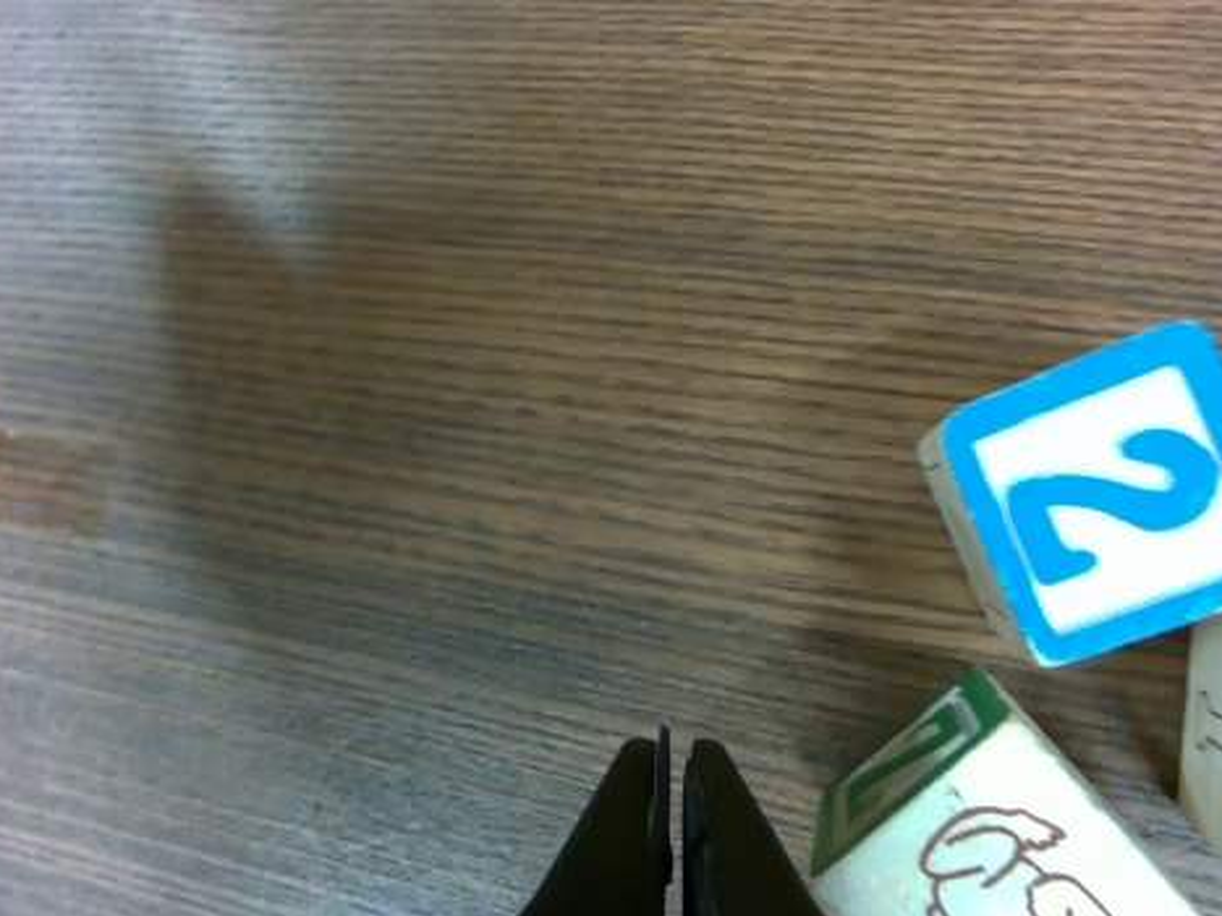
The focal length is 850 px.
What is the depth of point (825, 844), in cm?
10.0
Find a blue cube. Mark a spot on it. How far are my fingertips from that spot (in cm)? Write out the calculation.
Where the fingertips would meet: at (672, 781), depth ≈ 9.5 cm
Blue cube: at (1116, 506), depth ≈ 8.9 cm
Ahead = object depth - fingertip depth = 8.9 - 9.5 = -0.6 cm
Right of the fingertips ≈ 4.7 cm
Down from the fingertips ≈ -3.1 cm
Straight-line distance = sqrt(ahead^2 + right^2 + down^2) = sqrt((-0.6)^2 + 4.7^2 + (-3.1)^2) = 5.7 cm
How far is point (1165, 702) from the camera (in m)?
0.11
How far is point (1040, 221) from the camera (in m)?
0.12
